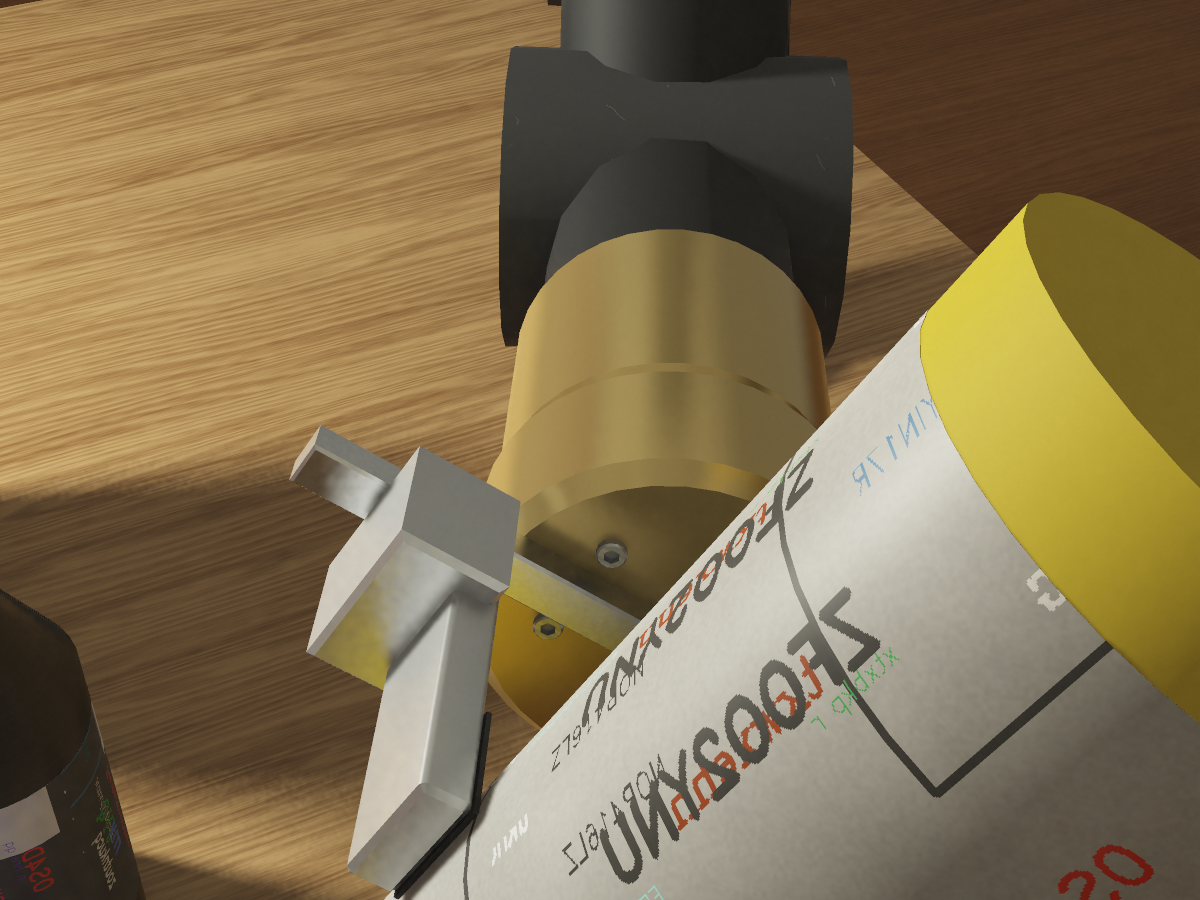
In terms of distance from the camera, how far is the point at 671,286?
0.306 meters

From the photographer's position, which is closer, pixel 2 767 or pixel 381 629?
pixel 381 629

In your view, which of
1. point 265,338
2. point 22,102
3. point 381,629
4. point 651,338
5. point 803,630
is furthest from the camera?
point 22,102

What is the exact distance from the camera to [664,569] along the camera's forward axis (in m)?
0.267

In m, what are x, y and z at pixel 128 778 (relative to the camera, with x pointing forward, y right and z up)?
(0.549, -0.153, -0.107)

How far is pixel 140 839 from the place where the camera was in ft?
1.744

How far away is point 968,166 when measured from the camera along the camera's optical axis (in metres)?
2.330

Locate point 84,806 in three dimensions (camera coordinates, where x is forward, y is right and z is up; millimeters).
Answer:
(451, -137, -95)

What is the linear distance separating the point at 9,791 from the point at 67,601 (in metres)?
0.189

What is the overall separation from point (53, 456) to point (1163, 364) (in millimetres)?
573

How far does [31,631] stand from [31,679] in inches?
0.50

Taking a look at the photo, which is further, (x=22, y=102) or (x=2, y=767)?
(x=22, y=102)

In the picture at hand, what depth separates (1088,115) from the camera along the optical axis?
8.000ft

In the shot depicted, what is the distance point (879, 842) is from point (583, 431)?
4.80 inches

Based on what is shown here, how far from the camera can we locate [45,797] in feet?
1.426

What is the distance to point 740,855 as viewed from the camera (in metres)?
0.167

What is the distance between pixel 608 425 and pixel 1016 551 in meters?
0.127

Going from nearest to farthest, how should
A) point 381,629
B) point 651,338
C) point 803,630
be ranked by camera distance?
point 803,630
point 381,629
point 651,338

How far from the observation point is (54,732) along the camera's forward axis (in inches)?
16.83

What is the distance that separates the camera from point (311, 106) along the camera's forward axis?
865 millimetres

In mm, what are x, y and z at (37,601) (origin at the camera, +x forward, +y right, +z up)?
(606, -201, -54)

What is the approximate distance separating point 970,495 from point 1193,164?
236.7cm
